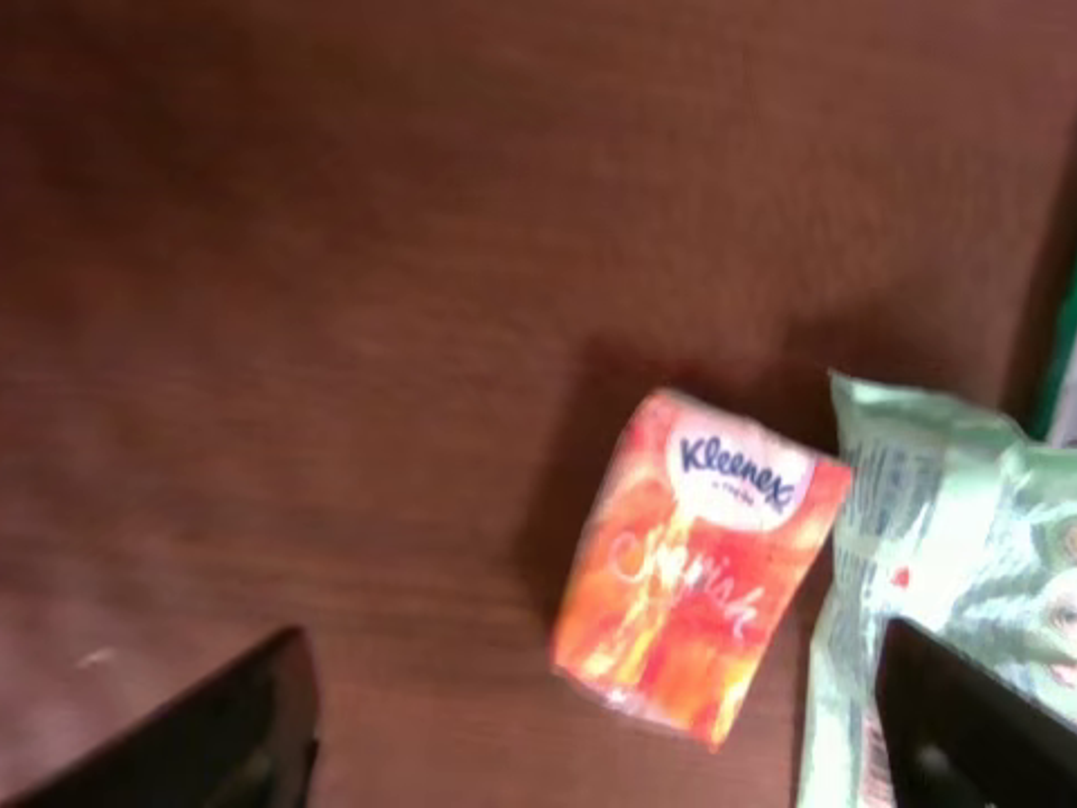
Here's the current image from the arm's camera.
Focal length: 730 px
Which side of the light green packet at (995, 535), left or right in the camera view, faces away from the orange Kleenex pack at (721, 497)?
Right
Loading items starting from the right side of the image, is the light green packet at (995, 535) loaded before or after the orange Kleenex pack at (721, 497)?
Before
